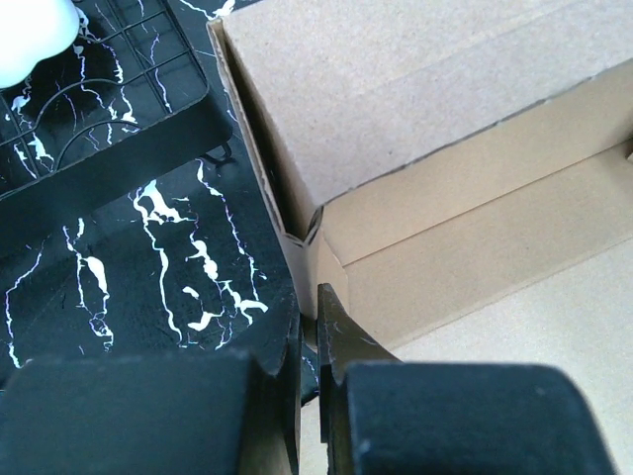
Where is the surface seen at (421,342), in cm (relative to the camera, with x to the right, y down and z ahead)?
(6.3, 6.2, 23.5)

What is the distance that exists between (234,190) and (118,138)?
92 mm

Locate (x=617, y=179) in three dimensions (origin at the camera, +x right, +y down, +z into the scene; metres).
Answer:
(0.195, -0.040, 0.248)

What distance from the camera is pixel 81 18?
11.23 inches

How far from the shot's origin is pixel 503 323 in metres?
0.237

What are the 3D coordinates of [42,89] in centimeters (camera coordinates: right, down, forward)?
(-19.8, -10.9, 27.4)

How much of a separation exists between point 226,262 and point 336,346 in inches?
7.13

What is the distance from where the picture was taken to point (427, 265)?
0.242 metres

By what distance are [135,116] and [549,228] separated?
28.9 cm

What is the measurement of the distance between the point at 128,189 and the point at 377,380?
232mm

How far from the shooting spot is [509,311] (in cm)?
23.8

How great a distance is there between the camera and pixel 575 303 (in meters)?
0.238

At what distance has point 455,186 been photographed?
22.3cm

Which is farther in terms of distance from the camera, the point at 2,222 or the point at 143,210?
the point at 143,210

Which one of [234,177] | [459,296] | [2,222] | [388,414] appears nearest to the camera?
[388,414]

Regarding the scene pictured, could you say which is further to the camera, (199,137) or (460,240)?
(460,240)

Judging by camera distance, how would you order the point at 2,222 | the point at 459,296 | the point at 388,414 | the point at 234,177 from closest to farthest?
the point at 388,414, the point at 2,222, the point at 459,296, the point at 234,177

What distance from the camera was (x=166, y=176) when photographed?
0.262 meters

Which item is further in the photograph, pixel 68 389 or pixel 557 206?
pixel 557 206

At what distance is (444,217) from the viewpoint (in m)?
0.242

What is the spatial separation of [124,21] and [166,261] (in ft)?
0.610

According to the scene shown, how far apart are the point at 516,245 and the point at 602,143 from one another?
0.087 m

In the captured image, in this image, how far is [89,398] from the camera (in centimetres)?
3.3
